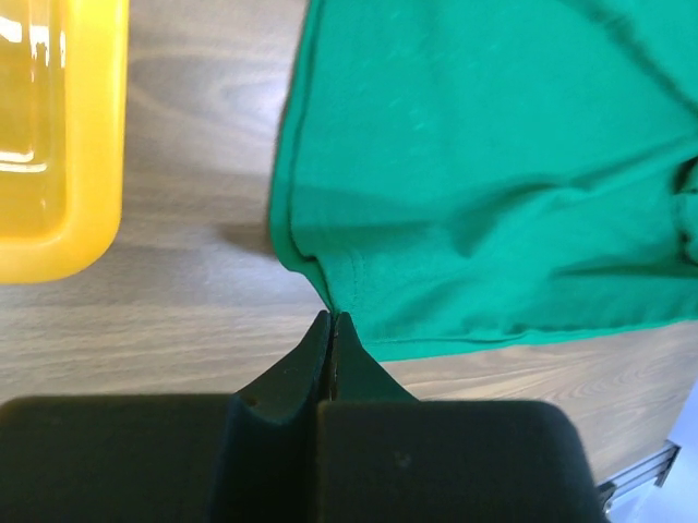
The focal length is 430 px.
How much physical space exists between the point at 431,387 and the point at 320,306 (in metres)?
0.129

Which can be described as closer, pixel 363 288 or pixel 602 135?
pixel 363 288

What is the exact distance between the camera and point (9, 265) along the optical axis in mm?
98

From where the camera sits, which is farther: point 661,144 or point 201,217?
point 661,144

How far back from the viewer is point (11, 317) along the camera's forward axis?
0.155 meters

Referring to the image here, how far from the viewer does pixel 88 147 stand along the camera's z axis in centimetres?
9.7

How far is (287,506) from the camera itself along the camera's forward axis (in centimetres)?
6.0

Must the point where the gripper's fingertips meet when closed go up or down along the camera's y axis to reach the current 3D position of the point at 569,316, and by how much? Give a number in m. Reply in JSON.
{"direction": "down", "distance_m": 0.025}

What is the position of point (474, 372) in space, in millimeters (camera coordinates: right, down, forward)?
(96, 82, 335)

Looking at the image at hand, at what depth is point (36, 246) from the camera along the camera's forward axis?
9.9cm

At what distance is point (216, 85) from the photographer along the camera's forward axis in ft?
0.537

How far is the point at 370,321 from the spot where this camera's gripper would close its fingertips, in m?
0.101

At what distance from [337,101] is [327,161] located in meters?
0.027

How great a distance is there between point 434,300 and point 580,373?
0.275 m

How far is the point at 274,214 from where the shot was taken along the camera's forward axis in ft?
0.642

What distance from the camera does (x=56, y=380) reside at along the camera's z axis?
172 millimetres

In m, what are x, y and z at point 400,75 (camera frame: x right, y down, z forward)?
(0.023, -0.092, 0.203)

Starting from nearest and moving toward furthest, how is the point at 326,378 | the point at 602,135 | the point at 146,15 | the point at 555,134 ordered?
the point at 326,378, the point at 146,15, the point at 555,134, the point at 602,135

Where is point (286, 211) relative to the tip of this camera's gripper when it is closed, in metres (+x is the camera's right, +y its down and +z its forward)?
(-0.025, -0.042, 0.050)

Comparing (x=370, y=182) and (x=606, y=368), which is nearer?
(x=370, y=182)

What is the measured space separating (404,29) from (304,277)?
126 millimetres

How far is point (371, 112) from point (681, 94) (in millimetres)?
276

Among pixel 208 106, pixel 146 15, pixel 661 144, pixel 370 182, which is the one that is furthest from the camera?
pixel 661 144

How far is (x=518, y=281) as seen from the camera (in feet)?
1.025

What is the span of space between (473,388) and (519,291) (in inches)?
3.47

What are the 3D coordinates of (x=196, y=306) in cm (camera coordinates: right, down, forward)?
(-7.0, 1.8, 19.3)

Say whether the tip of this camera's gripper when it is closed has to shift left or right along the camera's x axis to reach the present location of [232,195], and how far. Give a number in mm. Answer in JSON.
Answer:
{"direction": "left", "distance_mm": 45}
